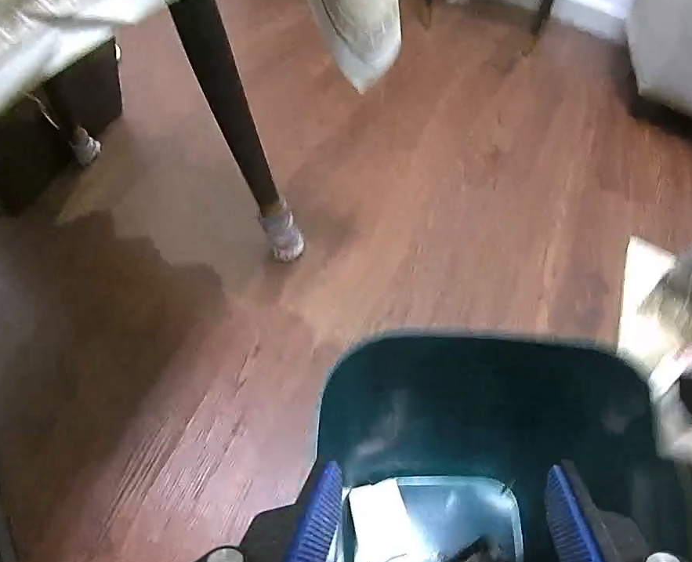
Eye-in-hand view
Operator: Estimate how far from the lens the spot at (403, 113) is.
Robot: about 93.0 cm
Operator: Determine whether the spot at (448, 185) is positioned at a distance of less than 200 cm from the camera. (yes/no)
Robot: yes
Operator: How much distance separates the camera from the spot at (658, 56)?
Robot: about 83.5 cm
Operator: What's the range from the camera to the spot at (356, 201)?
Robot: about 76.8 cm
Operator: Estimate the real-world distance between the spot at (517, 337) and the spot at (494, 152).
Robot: about 65.8 cm
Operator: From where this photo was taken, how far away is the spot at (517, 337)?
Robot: about 28.7 cm
